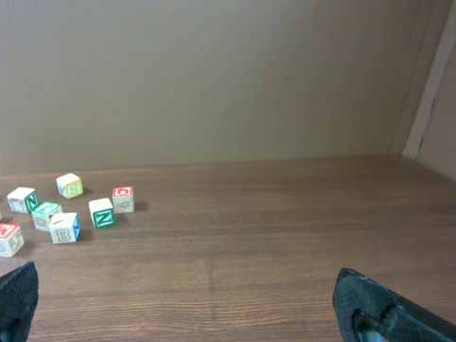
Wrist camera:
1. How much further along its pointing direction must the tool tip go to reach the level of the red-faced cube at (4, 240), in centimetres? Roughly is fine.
24 cm
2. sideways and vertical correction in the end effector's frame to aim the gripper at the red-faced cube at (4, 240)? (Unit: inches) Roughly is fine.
left by 9 in; down by 7 in
